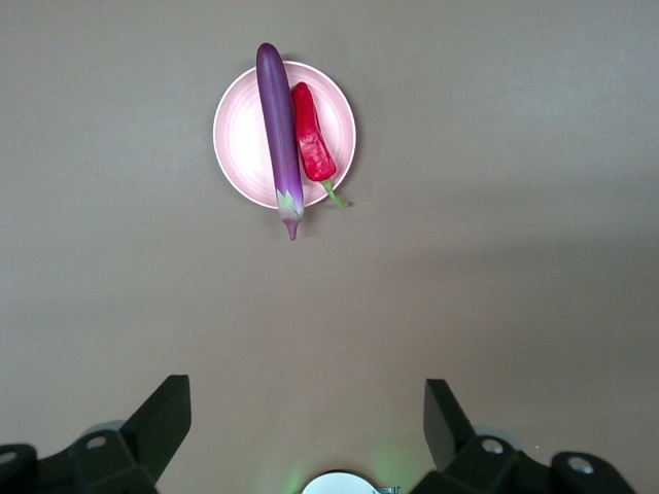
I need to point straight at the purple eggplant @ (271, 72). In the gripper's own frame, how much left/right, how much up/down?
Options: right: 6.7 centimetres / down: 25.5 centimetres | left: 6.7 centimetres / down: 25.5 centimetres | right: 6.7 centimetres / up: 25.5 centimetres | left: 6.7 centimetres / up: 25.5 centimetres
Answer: left: 6.7 centimetres / up: 25.5 centimetres
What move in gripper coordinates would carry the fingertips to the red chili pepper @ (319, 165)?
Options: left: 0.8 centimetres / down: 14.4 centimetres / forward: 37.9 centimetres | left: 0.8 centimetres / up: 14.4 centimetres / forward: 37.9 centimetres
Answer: left: 0.8 centimetres / up: 14.4 centimetres / forward: 37.9 centimetres
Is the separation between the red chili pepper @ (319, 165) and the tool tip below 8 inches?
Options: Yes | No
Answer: No
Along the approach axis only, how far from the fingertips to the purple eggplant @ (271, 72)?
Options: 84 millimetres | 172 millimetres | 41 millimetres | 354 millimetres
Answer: 354 millimetres
